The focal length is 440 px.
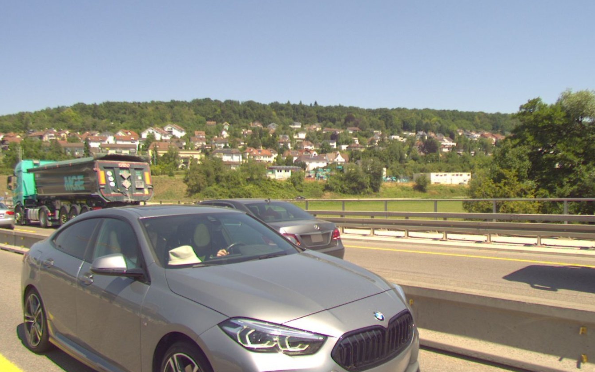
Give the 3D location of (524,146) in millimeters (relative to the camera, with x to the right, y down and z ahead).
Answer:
(23374, -3920, 44992)

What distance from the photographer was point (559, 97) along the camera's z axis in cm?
4816

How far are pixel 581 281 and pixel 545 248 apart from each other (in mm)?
4290

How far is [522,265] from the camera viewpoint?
9037 millimetres

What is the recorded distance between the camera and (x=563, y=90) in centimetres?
4788

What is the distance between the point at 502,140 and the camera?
50.1 m

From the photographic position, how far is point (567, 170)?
46.4 metres

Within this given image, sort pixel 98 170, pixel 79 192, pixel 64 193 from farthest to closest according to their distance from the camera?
pixel 64 193, pixel 79 192, pixel 98 170

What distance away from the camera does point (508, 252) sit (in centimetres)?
1106

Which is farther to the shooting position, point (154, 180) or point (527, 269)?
point (154, 180)

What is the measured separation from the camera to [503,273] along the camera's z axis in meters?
8.12

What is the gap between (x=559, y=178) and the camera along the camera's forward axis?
44188 mm

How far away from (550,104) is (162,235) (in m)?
48.3

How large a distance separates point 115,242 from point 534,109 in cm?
5091

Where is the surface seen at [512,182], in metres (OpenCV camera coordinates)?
(21.06, -0.37, 42.61)

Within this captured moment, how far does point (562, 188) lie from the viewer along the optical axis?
1769 inches

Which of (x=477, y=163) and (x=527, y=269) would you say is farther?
(x=477, y=163)

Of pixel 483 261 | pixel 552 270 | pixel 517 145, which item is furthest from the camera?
pixel 517 145

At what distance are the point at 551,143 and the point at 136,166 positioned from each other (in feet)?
136

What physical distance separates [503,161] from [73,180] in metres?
39.0

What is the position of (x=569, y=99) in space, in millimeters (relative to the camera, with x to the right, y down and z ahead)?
(28193, -8662, 45043)

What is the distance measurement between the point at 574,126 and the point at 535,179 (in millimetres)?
7056

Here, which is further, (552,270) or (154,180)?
(154,180)
